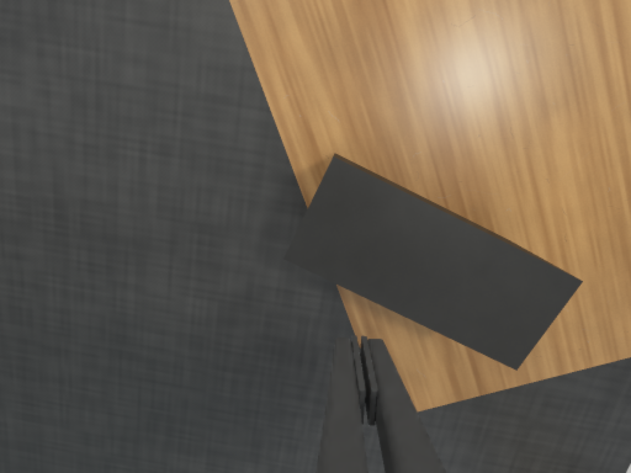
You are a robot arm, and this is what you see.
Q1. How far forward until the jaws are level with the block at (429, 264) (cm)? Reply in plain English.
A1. It's 5.7 centimeters.

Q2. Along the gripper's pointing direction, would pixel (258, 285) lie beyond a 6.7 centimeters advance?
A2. yep

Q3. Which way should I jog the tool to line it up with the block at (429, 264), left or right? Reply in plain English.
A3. Easy: right.

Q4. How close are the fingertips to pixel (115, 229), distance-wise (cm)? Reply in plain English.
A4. 18.4 centimeters in a straight line.

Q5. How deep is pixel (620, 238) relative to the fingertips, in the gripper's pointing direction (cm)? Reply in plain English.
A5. About 11.4 centimeters, forward only.

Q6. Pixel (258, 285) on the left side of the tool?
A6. yep

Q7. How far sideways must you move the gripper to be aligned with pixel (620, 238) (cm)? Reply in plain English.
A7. Maybe 15.4 centimeters right.

